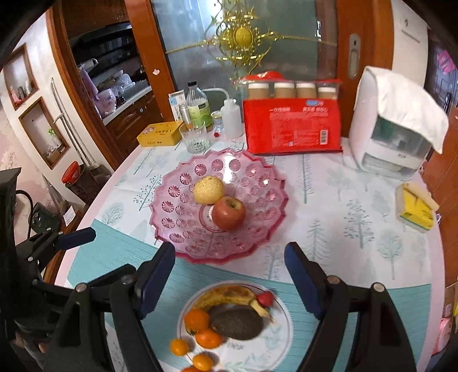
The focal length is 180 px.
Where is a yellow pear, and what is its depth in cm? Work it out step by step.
Location: (209, 189)
Edges: (195, 201), (221, 180)
Span in the image = √((221 − 195)² + (201 − 180)²) = 33 px
Real span ≈ 7.0 cm
Distance from the camera = focal length × real span ÷ span in the image = 180 × 7.0 ÷ 33 = 38.2 cm
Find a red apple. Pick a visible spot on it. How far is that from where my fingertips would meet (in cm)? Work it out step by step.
Where the fingertips would meet: pixel (231, 245), depth ≈ 12.9 cm
Red apple: pixel (228, 213), depth ≈ 32.0 cm
Ahead = object depth − fingertip depth = 32.0 − 12.9 = 19.1 cm
Right of the fingertips ≈ -0.4 cm
Down from the fingertips ≈ -0.7 cm
Total distance = √(ahead² + right² + down²) = √(19.1² + (-0.4)² + (-0.7)²) = 19.1 cm
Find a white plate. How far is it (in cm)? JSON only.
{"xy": [281, 329], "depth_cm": 22.6}
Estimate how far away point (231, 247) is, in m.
0.30
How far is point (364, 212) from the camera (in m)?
0.33
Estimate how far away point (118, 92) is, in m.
1.10
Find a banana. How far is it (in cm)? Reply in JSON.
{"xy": [226, 294], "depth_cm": 25.0}
